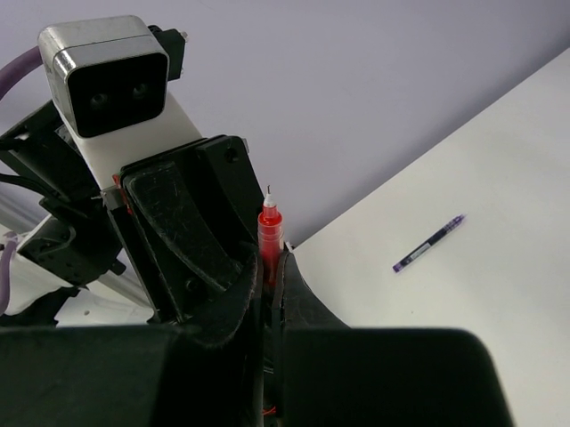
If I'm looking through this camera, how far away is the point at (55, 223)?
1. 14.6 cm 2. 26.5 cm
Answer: 2
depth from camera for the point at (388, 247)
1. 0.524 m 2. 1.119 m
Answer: 1
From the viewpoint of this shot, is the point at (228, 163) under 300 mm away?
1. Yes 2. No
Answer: 1
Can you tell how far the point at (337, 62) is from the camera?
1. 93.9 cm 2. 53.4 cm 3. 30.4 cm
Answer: 2
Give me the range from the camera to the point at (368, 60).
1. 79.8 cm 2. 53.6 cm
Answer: 2
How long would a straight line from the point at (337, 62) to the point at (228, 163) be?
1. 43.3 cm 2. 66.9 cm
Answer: 1
